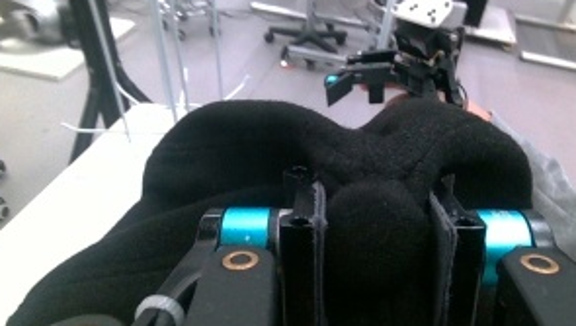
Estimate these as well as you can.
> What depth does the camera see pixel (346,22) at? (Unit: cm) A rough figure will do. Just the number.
261
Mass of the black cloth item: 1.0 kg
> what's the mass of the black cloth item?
The black cloth item has a mass of 1.0 kg.
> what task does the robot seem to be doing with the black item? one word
Folding
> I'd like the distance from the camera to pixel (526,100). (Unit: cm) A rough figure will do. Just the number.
220
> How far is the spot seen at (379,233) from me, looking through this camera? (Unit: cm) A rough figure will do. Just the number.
8
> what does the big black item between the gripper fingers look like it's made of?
Soft fabric, like fleece
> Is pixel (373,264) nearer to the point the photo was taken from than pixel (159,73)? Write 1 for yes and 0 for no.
1
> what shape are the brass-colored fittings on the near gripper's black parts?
They're round rings with a hole in the middle.
